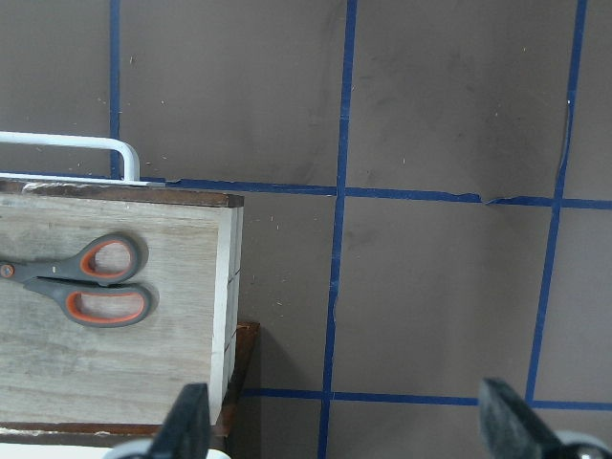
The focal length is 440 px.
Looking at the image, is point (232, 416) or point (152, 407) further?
point (152, 407)

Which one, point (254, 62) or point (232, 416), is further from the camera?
point (254, 62)

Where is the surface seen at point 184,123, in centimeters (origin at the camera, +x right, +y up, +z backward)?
(-13.0, 11.3, -46.7)

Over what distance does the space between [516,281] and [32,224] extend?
48.3 cm

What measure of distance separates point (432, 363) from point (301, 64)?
0.361 metres

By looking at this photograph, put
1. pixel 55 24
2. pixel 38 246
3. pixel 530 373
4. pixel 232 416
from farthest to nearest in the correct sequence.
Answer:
pixel 530 373 > pixel 55 24 > pixel 38 246 > pixel 232 416

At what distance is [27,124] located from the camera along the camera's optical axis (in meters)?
0.467

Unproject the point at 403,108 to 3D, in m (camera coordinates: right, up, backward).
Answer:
(0.100, 0.128, -0.465)

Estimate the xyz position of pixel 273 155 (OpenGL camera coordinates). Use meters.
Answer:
(-0.035, 0.081, -0.472)

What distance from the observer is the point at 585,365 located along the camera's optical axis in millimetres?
510

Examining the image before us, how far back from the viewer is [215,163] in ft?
1.554

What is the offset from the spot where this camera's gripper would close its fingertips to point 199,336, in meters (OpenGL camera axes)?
(-0.103, -0.031, -0.213)

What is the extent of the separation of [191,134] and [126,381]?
250 mm

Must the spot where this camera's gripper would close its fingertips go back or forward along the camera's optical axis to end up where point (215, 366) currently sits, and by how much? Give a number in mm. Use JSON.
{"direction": "forward", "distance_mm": 166}

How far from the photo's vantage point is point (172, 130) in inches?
18.45

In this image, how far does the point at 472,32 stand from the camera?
453 mm

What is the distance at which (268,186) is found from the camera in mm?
478

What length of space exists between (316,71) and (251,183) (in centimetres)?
13.4

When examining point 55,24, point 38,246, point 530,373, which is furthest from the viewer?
point 530,373

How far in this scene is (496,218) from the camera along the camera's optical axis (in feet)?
1.586

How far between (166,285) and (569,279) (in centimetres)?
42.8

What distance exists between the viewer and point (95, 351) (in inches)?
14.79

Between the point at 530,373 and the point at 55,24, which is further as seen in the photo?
the point at 530,373

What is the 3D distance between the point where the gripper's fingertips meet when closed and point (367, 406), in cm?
39.0

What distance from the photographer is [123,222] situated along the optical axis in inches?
14.27

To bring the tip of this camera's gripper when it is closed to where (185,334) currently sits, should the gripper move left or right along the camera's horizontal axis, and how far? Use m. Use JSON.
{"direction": "left", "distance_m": 0.114}

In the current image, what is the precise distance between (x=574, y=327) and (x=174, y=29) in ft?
1.781
